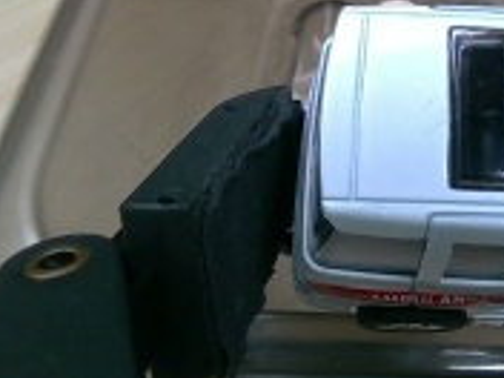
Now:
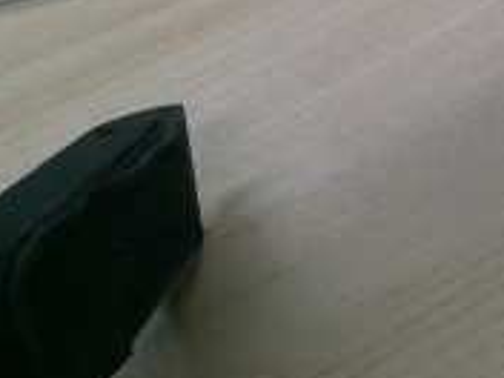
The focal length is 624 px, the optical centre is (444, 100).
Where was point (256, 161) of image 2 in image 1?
out of view
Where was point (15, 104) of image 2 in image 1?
out of view
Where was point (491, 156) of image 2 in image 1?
out of view
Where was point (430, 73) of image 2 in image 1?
out of view
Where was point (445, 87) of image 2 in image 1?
out of view
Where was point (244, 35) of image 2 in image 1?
out of view
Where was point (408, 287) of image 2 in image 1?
out of view
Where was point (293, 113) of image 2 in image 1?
out of view
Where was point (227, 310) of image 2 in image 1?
out of view
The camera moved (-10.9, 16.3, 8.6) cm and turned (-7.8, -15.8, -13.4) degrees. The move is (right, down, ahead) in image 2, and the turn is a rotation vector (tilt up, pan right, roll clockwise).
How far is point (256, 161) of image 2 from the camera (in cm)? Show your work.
In image 1: out of view, so can't triangulate
Depth by eye ≈ 10.5 cm
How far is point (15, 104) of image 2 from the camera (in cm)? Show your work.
In image 1: out of view, so can't triangulate
Depth by eye ≈ 11.0 cm
